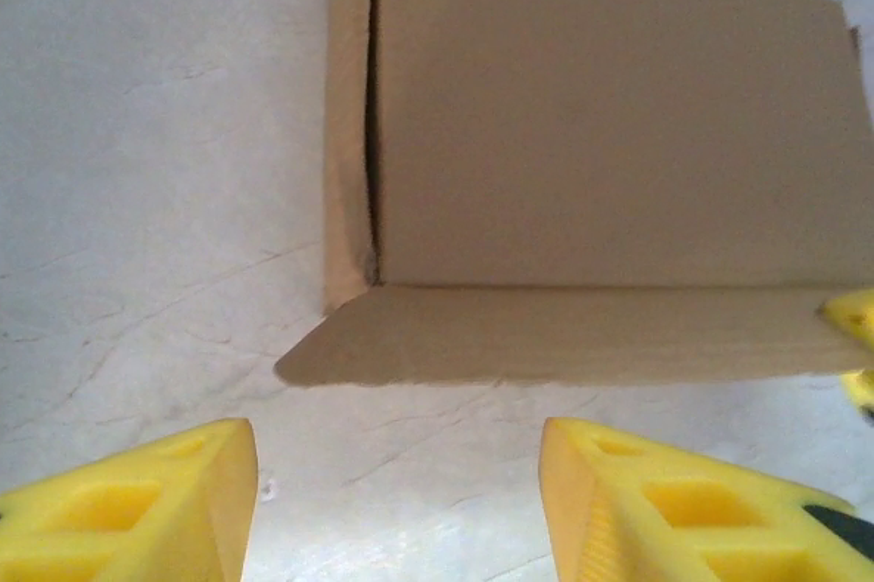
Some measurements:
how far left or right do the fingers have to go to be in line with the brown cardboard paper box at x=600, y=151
The off-center distance of the brown cardboard paper box at x=600, y=151 from the gripper centerline is 8.4 cm right.

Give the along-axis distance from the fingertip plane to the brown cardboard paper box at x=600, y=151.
Projected onto the approach axis, the distance from the fingertips to the brown cardboard paper box at x=600, y=151 comes to 15.7 cm.

